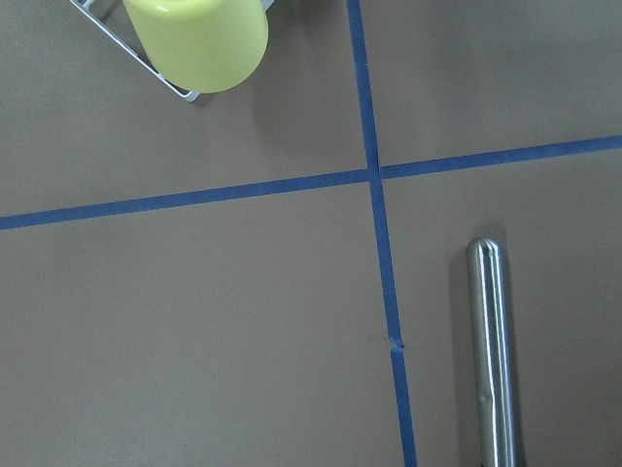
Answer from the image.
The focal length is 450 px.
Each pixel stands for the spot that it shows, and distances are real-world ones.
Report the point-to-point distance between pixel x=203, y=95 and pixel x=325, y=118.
roughly 3.8 inches
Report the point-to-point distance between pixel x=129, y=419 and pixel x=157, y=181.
roughly 7.6 inches
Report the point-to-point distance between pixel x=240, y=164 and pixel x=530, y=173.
roughly 8.8 inches
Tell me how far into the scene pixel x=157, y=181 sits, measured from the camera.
Approximately 14.0 inches.
